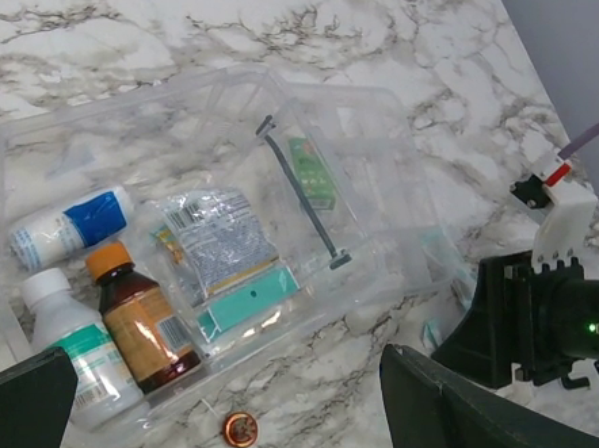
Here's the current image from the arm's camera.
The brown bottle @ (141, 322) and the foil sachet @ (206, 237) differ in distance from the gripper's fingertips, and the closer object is the brown bottle.
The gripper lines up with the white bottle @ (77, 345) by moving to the left.
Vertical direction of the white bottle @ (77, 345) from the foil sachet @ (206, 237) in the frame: down
